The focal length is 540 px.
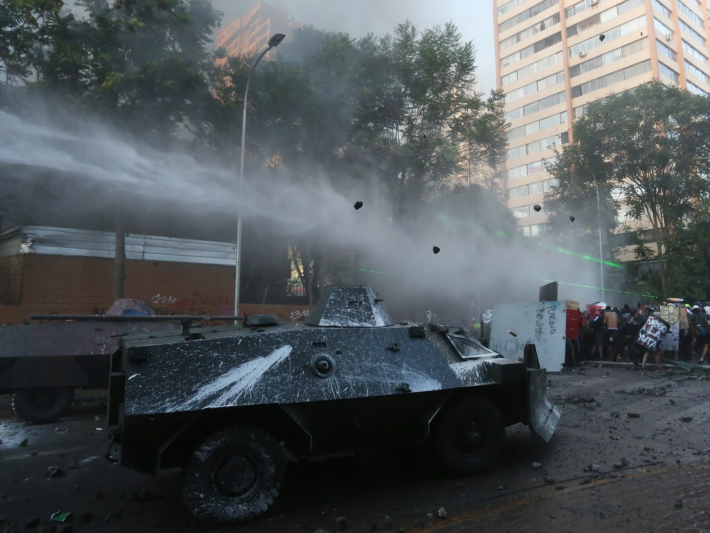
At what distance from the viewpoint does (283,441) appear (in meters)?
4.99

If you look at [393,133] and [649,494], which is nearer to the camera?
[649,494]

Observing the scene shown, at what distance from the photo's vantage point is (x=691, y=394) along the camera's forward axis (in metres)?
9.85

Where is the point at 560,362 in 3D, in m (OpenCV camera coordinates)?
(5.13, 2.39, 13.29)

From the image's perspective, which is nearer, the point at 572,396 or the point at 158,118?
the point at 572,396

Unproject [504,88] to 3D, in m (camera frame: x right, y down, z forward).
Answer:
(16.55, -19.58, 58.94)

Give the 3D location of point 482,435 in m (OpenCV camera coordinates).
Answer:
(1.34, 1.78, 5.63)

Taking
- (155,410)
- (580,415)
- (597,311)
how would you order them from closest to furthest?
(155,410) < (580,415) < (597,311)

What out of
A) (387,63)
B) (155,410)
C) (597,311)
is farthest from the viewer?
(387,63)

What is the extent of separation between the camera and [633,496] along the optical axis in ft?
15.8

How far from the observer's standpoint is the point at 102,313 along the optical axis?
14.8 m

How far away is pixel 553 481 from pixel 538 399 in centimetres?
107

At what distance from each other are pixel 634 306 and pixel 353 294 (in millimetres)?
33525

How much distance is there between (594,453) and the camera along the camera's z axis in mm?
6252

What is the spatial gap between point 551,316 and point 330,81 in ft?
47.0

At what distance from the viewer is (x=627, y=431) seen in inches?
286

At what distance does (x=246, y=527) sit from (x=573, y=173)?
3293 centimetres

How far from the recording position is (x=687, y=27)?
51564 millimetres

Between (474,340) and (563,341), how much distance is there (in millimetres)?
7589

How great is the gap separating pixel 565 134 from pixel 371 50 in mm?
32809

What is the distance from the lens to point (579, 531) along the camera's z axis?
4.07 meters

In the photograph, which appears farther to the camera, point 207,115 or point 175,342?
point 207,115

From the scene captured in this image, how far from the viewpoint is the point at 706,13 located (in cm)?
5626
